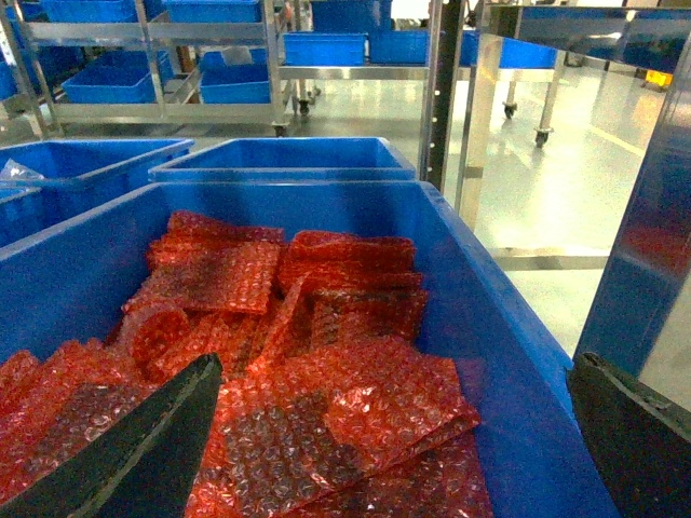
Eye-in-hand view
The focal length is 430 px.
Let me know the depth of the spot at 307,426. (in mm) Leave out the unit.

248

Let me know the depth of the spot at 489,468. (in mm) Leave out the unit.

232

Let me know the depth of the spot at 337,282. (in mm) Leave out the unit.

448

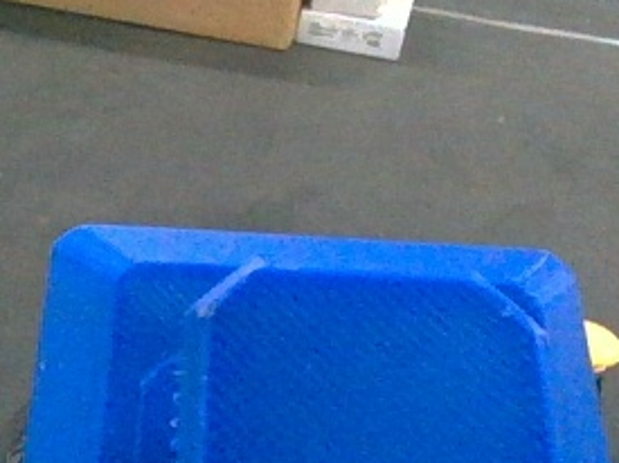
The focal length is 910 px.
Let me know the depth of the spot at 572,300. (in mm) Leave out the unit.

77

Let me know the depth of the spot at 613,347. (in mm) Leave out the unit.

527

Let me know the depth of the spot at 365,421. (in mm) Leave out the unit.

67

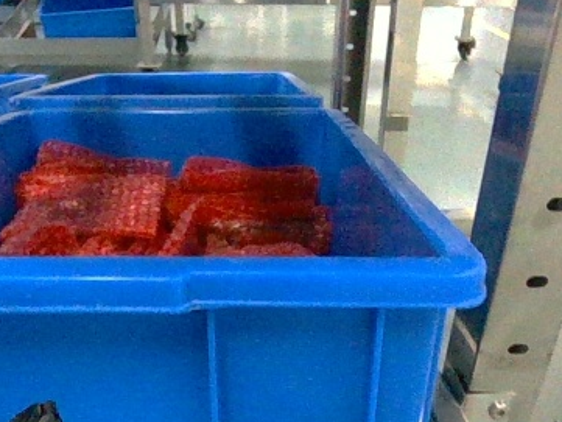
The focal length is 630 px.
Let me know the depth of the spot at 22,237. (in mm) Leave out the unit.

487

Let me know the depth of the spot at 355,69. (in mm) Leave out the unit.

961

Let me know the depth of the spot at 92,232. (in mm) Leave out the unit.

516

